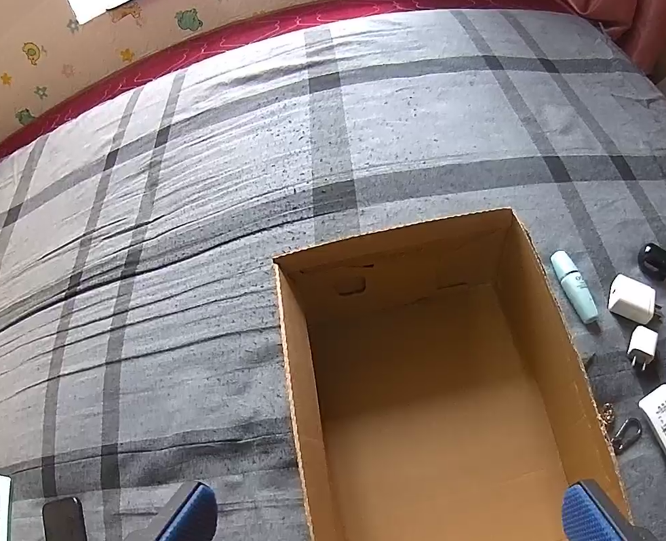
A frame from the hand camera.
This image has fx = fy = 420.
As far as I can tell, the empty cardboard box near [550, 313] is 30 centimeters from the camera.
The surface at [483, 336] is at a depth of 39 centimeters.
From the lens, the surface at [188, 468] is about 38 centimeters away.
The depth at the surface at [485, 369] is 38 centimeters.
The z-distance from the camera to the surface at [57, 475] is 40 centimeters.
The surface at [395, 312] is farther from the camera than the surface at [500, 502] by 13 centimeters.
The distance from the camera to the surface at [355, 154] is 58 centimeters.
